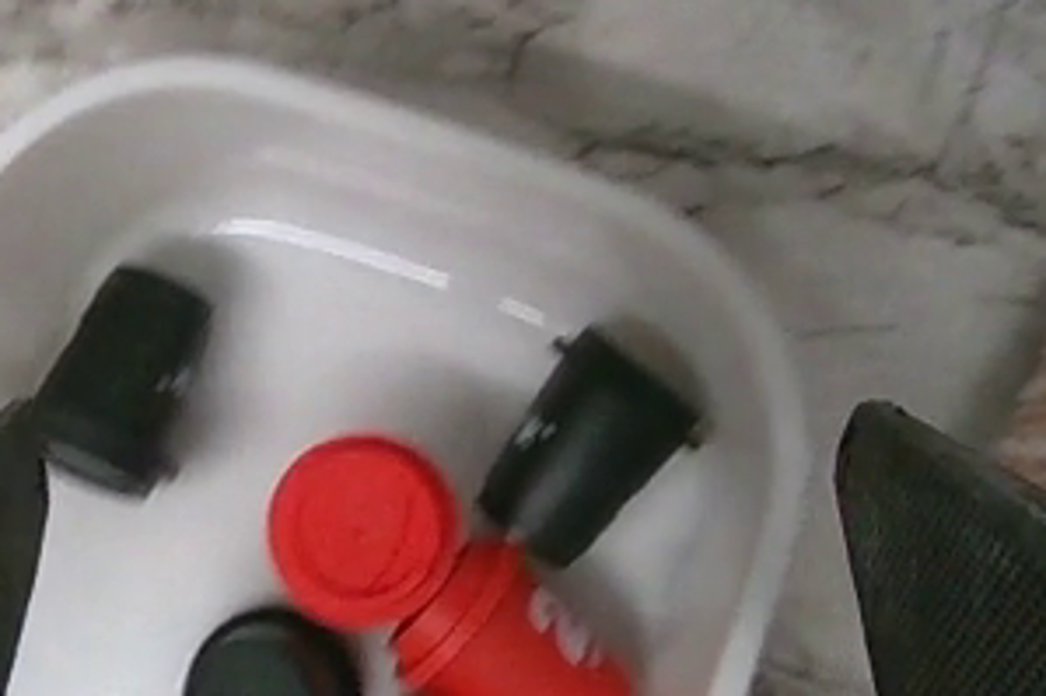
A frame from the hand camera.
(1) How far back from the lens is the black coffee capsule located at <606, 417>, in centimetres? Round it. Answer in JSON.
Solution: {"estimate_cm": 27}
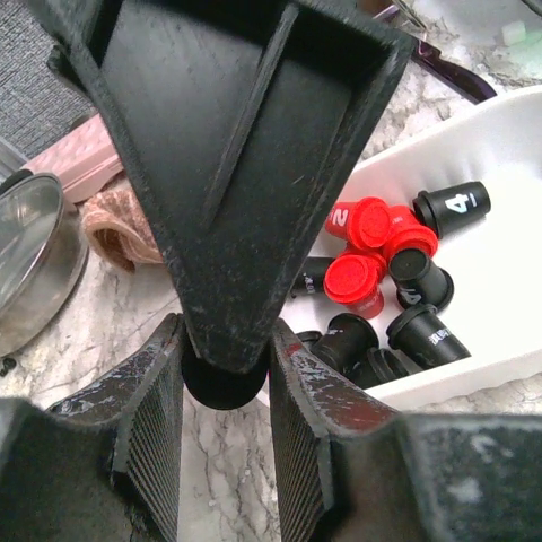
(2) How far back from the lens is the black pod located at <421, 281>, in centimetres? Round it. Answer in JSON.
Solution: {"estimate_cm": 27}
